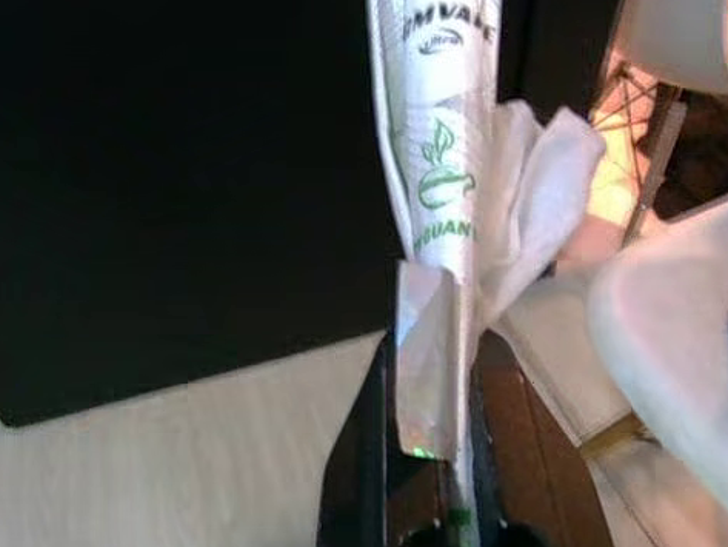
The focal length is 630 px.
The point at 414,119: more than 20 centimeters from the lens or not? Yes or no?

No

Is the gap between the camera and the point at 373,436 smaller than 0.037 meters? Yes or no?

No

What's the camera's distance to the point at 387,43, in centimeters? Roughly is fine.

11

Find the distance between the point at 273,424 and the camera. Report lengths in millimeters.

995

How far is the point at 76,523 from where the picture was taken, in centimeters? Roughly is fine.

90

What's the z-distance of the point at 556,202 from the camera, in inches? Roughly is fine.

4

